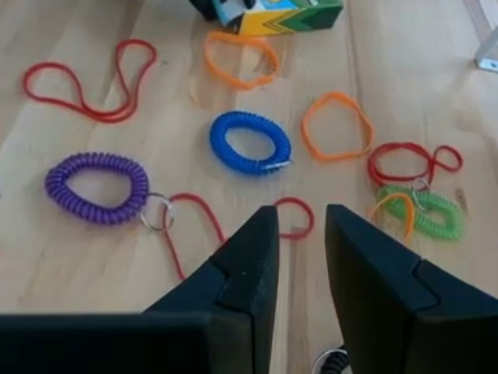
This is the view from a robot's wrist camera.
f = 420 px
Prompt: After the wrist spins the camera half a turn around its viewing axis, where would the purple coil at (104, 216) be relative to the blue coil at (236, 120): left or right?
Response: right

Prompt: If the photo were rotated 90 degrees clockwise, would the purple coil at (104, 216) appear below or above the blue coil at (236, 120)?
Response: above

